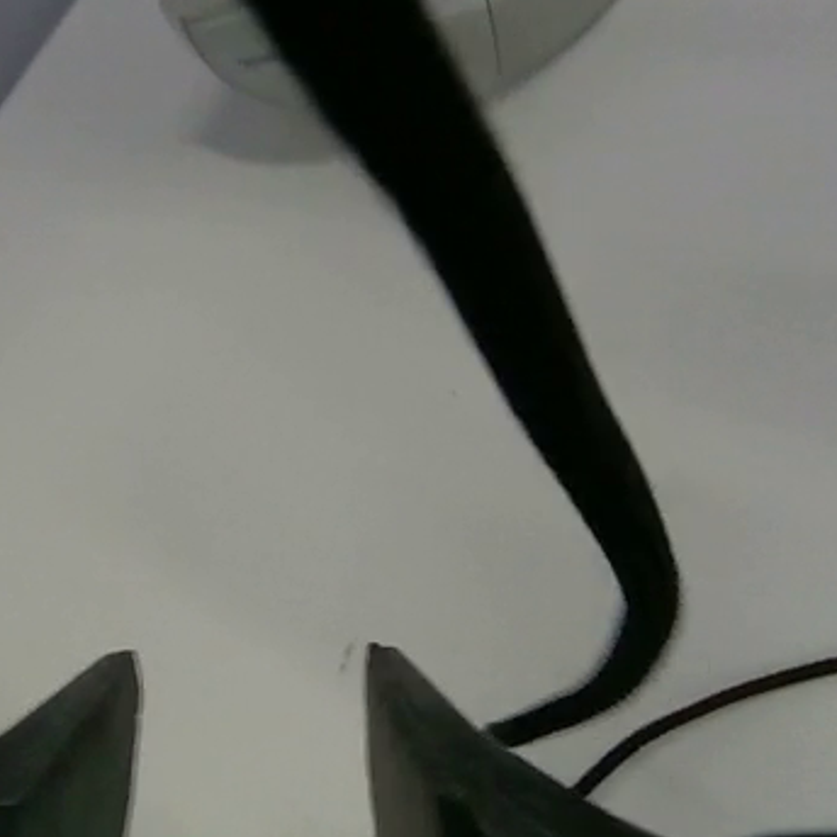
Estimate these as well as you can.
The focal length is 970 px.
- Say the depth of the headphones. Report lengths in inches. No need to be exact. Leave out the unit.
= 14
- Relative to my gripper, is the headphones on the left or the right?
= right
